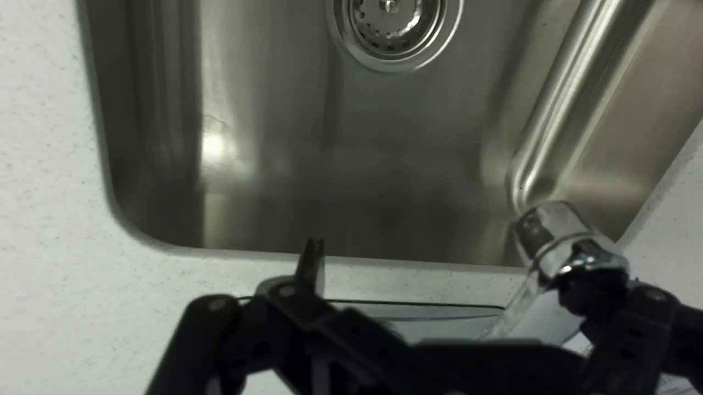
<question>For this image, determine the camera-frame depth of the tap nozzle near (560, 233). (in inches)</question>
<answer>6.0in</answer>
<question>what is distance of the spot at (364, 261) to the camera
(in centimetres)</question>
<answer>30.6cm</answer>
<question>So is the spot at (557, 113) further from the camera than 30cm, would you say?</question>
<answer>yes</answer>
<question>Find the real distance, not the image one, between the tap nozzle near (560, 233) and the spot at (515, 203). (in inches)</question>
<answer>11.7in</answer>
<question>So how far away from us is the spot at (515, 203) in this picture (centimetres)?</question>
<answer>43.4cm</answer>
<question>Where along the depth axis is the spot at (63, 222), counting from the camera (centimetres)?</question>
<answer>24.8cm</answer>
